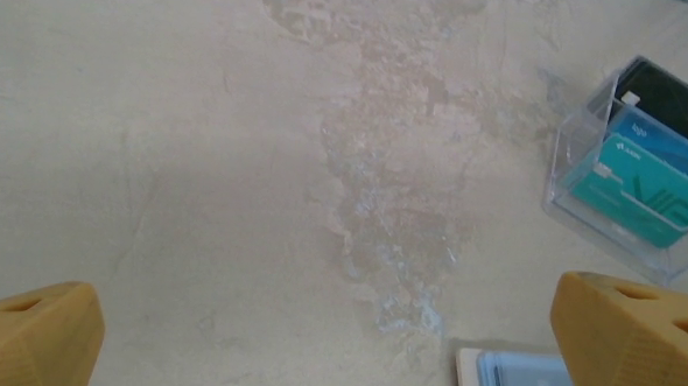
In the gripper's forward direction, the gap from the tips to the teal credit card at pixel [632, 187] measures 20.9 centimeters.
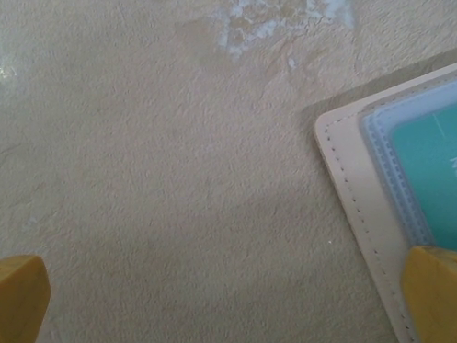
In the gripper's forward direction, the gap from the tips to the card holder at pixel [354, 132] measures 2.5 centimeters.
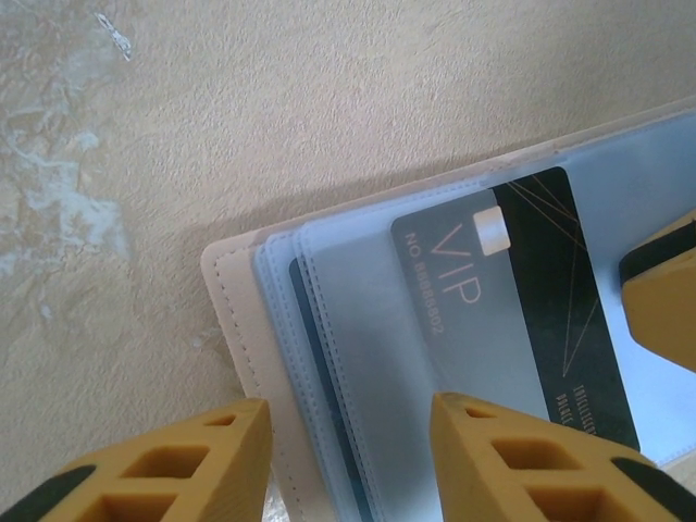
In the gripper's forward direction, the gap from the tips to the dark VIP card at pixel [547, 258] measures 3.2 centimeters.
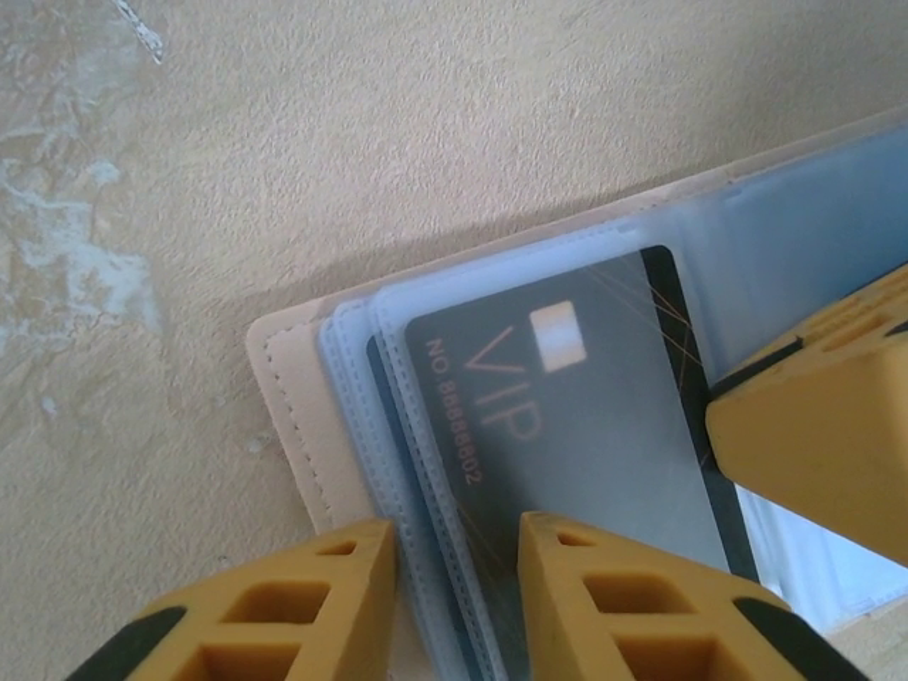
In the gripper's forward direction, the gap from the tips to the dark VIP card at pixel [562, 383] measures 1.9 centimeters.
